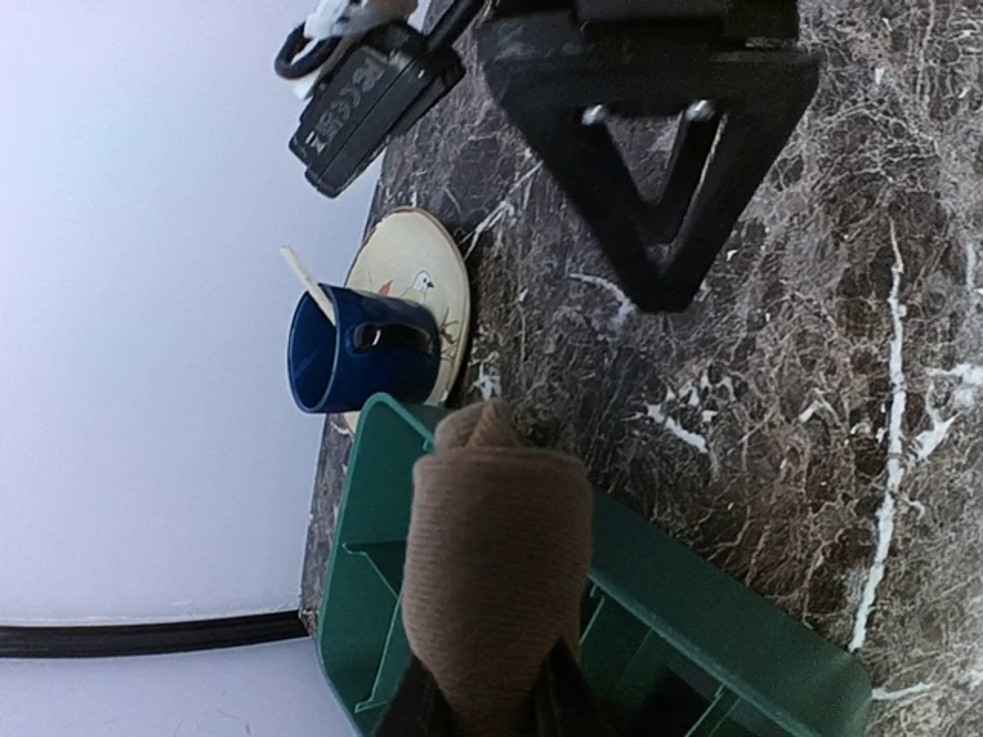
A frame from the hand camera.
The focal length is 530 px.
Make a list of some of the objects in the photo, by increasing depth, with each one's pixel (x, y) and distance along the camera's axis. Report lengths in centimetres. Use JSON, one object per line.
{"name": "green plastic bin", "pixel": [658, 618], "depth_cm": 15.2}
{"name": "blue mug", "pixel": [377, 343], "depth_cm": 32.3}
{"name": "wooden stick", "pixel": [289, 255], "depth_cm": 33.1}
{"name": "beige plate", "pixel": [409, 254], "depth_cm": 41.6}

